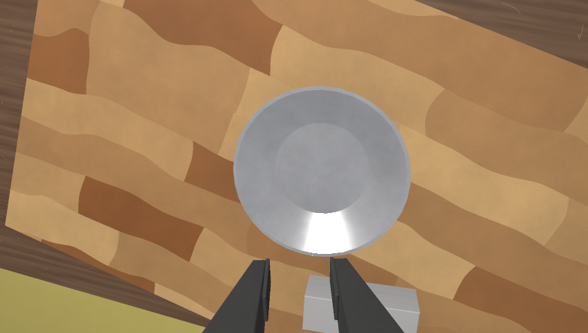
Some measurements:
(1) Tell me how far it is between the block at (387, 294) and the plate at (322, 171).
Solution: 12.8 cm.
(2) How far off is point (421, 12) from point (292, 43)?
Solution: 10.5 cm.
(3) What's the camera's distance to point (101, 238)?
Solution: 42.6 cm.
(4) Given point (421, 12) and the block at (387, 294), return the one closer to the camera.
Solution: Point (421, 12).
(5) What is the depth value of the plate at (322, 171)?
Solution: 35.7 cm.
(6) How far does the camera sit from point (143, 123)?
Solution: 38.0 cm.
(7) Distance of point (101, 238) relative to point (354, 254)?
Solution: 26.7 cm.
